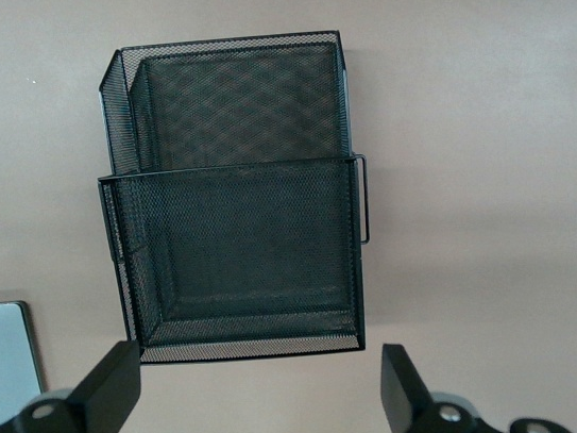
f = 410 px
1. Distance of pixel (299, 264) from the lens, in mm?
Close to 557mm.
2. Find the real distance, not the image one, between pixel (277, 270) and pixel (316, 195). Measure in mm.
Close to 115mm.
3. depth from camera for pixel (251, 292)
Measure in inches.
Somewhere near 22.3in.
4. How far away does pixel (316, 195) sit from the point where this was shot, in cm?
Close to 53.8cm.
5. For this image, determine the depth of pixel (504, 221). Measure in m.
About 0.544m from the camera.
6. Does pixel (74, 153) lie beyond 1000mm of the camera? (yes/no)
No.
